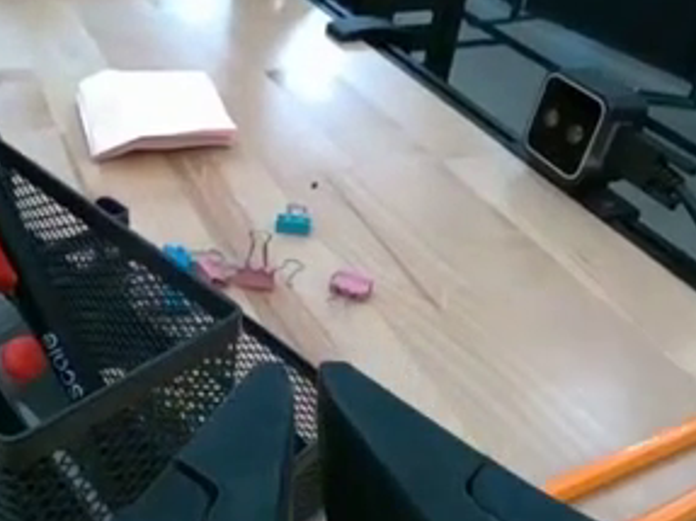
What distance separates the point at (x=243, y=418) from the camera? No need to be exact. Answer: 0.09m.
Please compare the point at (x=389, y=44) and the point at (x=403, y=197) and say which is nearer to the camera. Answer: The point at (x=403, y=197).
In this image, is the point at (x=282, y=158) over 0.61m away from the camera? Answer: No.
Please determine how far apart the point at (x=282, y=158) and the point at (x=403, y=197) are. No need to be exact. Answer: 0.07m.
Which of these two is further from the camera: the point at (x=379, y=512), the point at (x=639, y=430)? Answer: The point at (x=639, y=430).
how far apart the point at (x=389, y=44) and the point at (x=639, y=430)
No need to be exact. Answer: 0.37m.
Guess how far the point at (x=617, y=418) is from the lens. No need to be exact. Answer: 0.29m.
